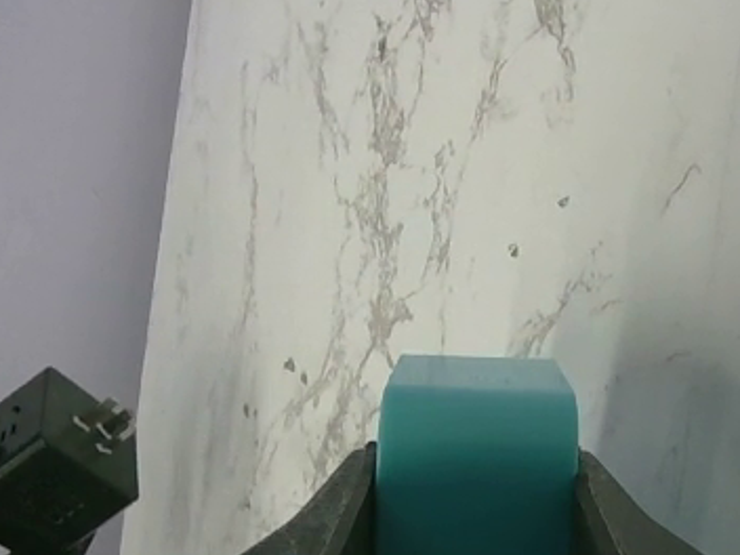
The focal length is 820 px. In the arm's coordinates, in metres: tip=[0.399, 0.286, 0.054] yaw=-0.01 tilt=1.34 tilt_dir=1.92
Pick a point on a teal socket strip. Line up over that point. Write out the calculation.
Teal socket strip: at (478, 434)
Where the gripper would land: (647, 482)
Gap right in the picture ≈ 0.021 m, after correcting for the viewing angle (in raw pixels, the point is left of the landing spot)
Gap up in the picture ≈ 0.002 m
Picture right, in the arm's axes = (cos(yaw), sin(yaw)) = (cos(-0.01), sin(-0.01)) = (1.000, -0.010)
Picture up, in the arm's axes = (-sin(yaw), cos(yaw)) = (0.010, 1.000)
Move = gap right · picture right + gap up · picture up = 0.021 · (1.000, -0.010) + 0.002 · (0.010, 1.000) = (0.021, 0.002) m
New position = tip + move = (0.399, 0.286) + (0.021, 0.002) = (0.420, 0.288) m
Distance to move = √(0.021² + 0.002²) = 0.021 m
Lined up before moving (within 0.02 m)? 0.021 ≥ 0.02, so no
